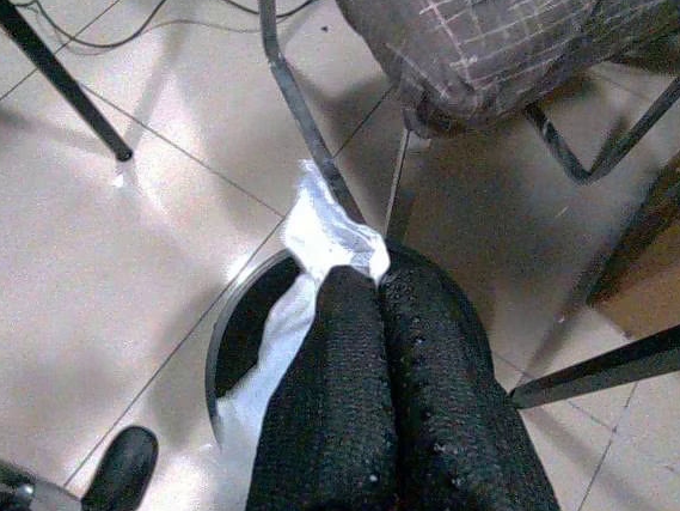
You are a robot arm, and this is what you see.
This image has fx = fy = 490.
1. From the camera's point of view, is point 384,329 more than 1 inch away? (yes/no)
Yes.
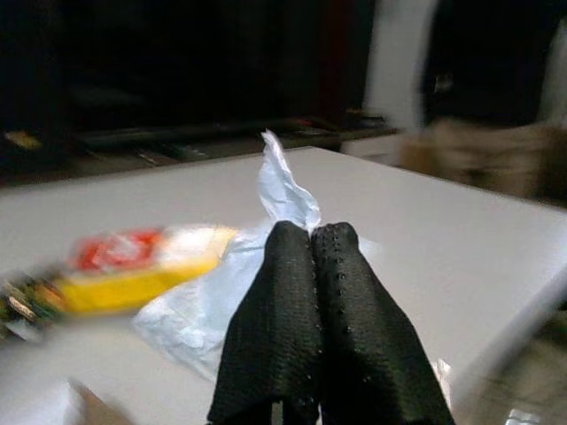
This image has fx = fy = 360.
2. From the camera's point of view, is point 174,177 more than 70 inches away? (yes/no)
No.
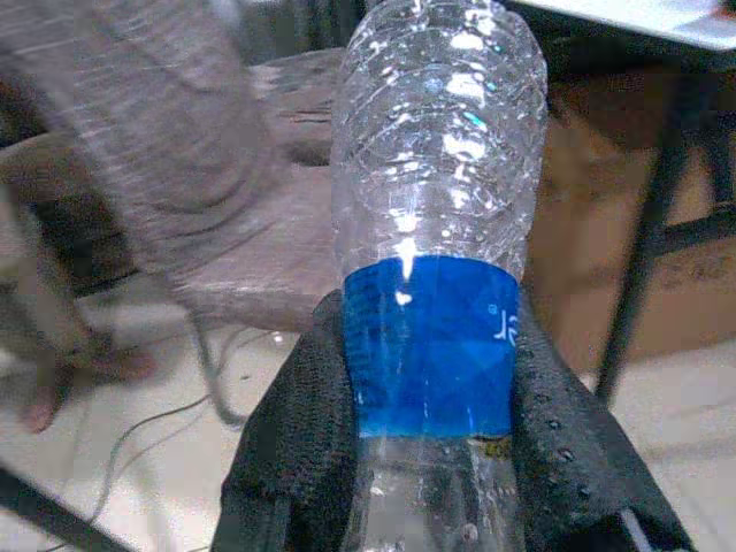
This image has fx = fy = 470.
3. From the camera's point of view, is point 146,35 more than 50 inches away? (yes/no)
No.
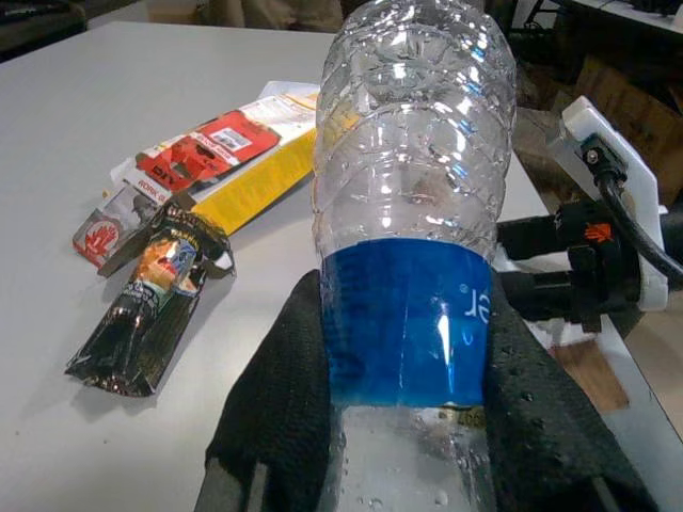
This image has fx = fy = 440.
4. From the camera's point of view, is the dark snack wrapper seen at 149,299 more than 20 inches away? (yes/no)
No.
